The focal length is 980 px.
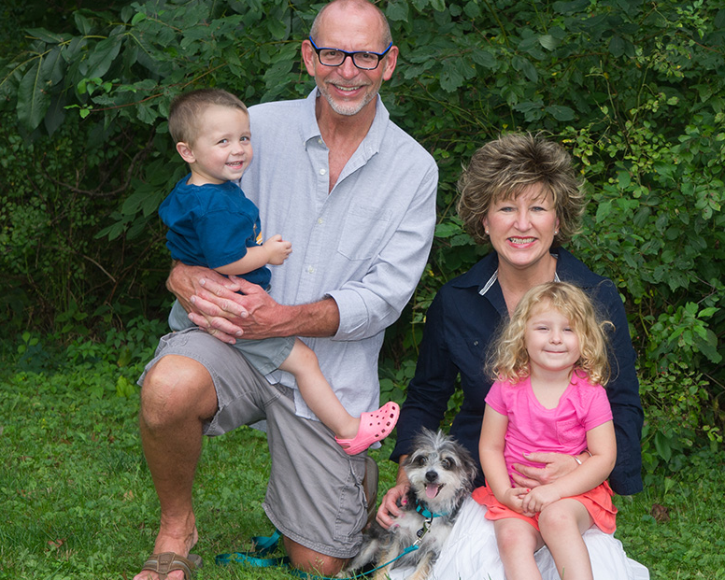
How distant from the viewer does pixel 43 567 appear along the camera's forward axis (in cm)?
353

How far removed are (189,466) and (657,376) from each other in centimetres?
248

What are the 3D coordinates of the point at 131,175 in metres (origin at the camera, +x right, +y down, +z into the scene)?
(-1.78, -0.89, 7.64)

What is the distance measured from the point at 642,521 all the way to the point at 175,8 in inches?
131

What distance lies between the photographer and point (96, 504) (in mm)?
4381

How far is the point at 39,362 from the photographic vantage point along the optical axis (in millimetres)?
7390

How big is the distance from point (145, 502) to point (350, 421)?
4.33 ft

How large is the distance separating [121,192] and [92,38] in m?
2.27

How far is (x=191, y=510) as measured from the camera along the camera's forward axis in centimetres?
364

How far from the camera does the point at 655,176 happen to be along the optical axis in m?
4.81

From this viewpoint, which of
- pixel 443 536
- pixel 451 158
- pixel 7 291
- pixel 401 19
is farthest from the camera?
pixel 7 291

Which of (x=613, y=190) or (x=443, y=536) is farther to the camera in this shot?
(x=613, y=190)

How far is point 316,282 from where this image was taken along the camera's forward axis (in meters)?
3.69

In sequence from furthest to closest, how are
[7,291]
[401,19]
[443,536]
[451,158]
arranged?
1. [7,291]
2. [451,158]
3. [401,19]
4. [443,536]

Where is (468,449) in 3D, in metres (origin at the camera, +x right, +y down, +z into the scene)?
(0.39, 0.58, 3.57)

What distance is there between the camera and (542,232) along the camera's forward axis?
3.43 meters

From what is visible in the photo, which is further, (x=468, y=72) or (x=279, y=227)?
(x=468, y=72)

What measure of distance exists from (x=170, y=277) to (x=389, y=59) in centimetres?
117

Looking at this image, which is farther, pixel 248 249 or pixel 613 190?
pixel 613 190

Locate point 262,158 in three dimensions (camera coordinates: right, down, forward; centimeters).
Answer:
(-38, -50, 377)

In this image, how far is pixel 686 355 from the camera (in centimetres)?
472

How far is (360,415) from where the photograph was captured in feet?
12.3

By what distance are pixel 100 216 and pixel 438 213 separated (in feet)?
12.6
